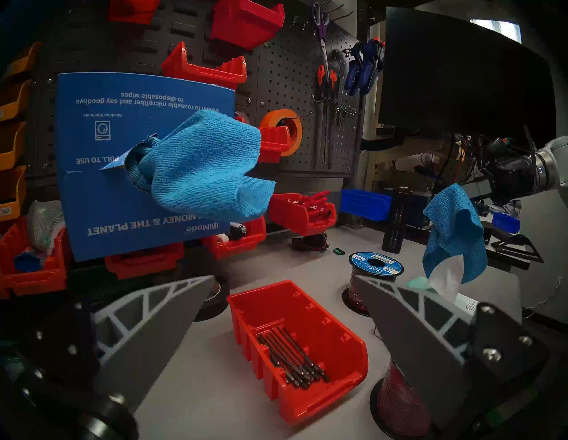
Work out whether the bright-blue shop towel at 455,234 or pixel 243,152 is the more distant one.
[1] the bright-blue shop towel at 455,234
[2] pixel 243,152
1
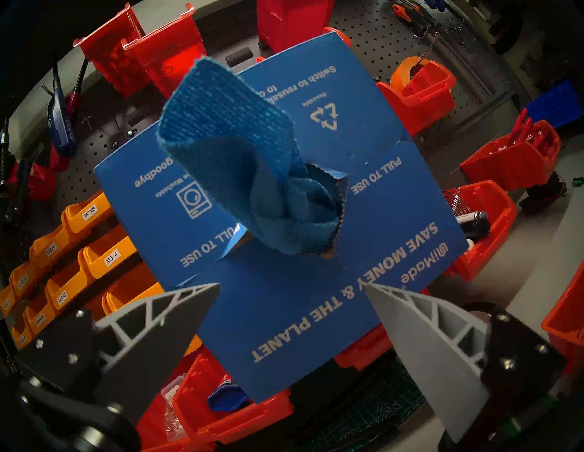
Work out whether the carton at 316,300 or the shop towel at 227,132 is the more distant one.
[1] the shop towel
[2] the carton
2
